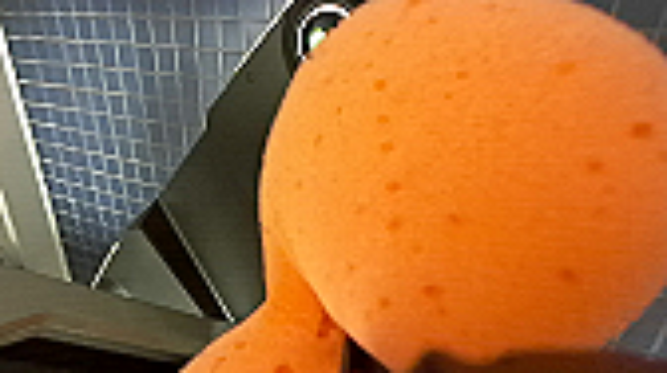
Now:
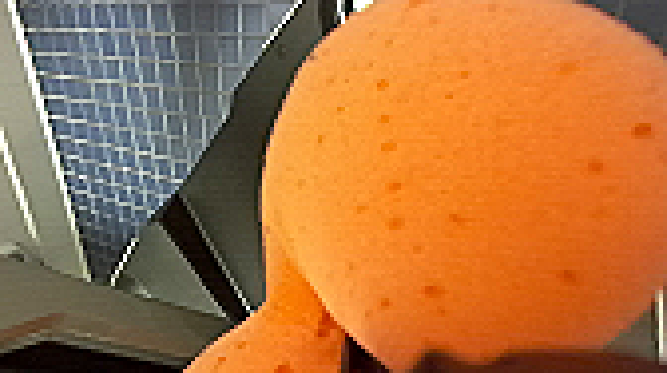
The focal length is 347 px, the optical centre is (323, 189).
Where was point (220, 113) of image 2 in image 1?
[200, 122]
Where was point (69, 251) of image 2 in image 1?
[49, 255]
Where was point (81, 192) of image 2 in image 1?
[61, 196]
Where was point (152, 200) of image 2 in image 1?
[132, 204]
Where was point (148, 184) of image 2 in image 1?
[128, 189]
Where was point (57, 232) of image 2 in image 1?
[37, 235]
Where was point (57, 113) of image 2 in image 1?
[38, 117]
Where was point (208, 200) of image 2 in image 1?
[186, 207]
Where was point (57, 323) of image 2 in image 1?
[46, 321]
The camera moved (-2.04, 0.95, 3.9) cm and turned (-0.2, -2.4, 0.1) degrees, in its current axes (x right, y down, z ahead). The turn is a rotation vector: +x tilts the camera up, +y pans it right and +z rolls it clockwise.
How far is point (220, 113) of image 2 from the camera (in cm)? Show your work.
In image 1: (200, 122)
Lens distortion: small
Without the rotation = (200, 122) rotated by (0.2, 2.4, -0.1) degrees = (216, 122)
Parallax in y = 122 - 113 = 9 px, too small to triangulate
Depth ≈ 67.4 cm
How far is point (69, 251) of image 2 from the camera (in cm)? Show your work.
In image 1: (49, 255)
Lens distortion: small
Without the rotation = (49, 255) rotated by (0.2, 2.4, -0.1) degrees = (72, 252)
Parallax in x = 72 - 69 = 3 px, too small to triangulate
Depth ≈ 105.1 cm
